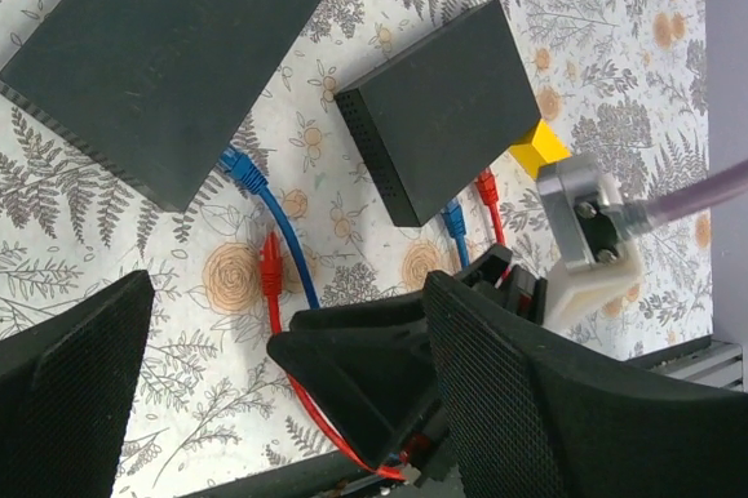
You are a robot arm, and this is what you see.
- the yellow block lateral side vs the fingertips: Right.
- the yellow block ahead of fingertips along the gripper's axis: 23 cm.
